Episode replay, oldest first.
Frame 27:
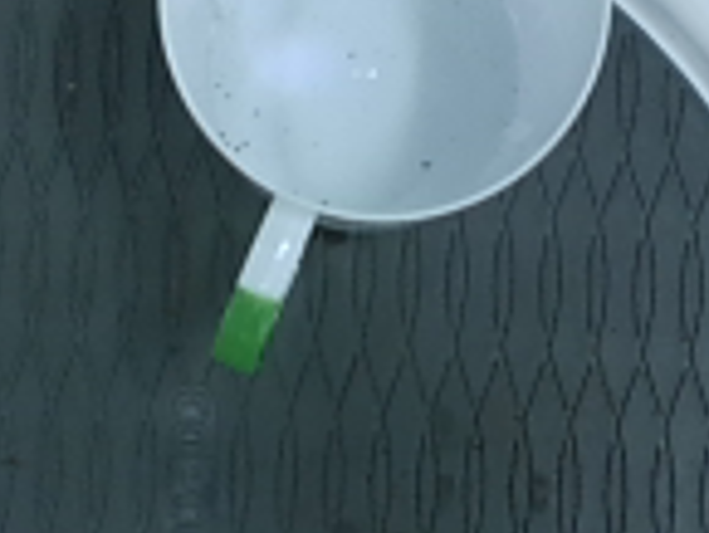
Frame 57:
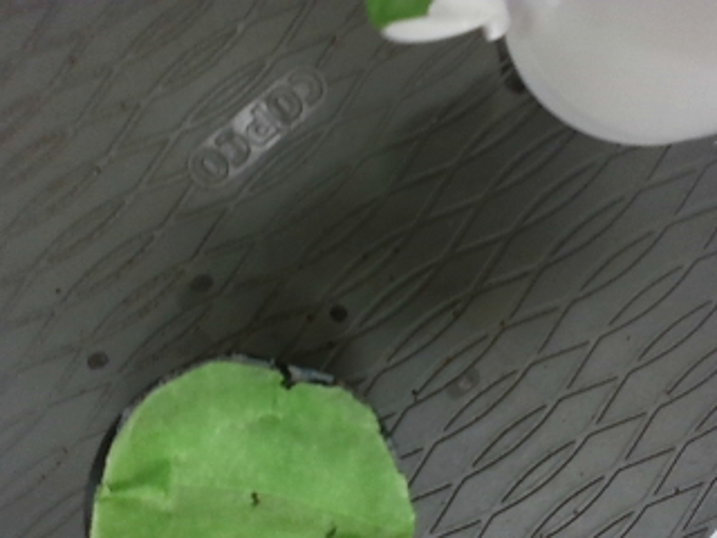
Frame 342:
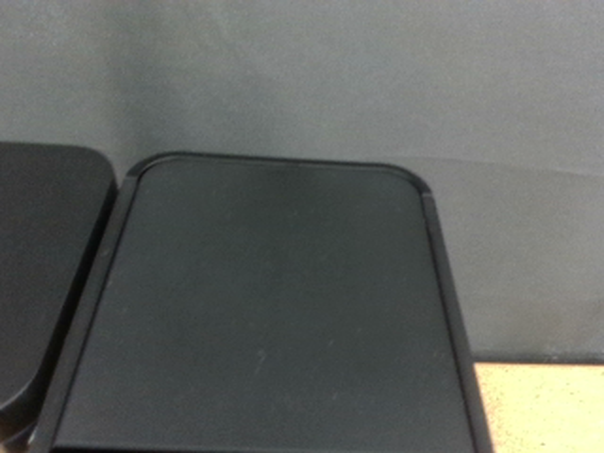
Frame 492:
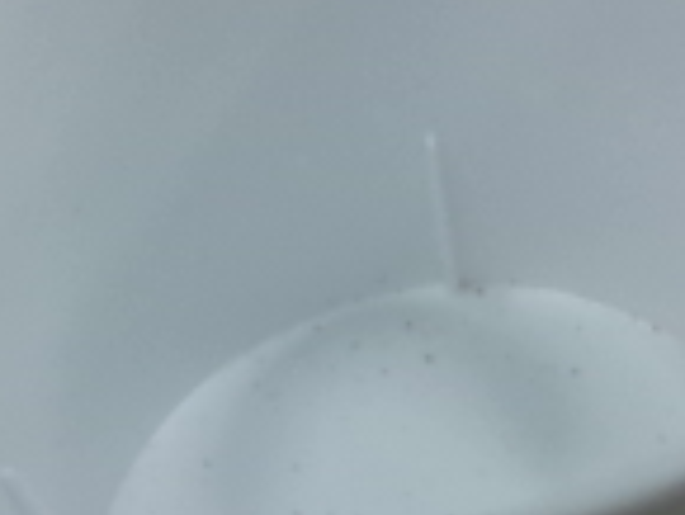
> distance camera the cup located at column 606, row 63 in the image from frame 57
0.127 metres
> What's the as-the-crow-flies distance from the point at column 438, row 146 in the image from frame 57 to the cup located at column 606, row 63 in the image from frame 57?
0.041 metres
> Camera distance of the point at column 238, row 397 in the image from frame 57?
0.115 metres
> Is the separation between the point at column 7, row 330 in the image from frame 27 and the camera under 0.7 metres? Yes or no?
yes
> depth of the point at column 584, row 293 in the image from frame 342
0.511 metres
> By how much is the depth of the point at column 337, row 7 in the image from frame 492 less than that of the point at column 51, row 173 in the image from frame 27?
0.209 metres
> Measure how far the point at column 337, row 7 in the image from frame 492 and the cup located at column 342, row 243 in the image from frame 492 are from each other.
0.024 metres
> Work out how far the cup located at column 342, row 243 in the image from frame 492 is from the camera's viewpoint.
0.125 metres
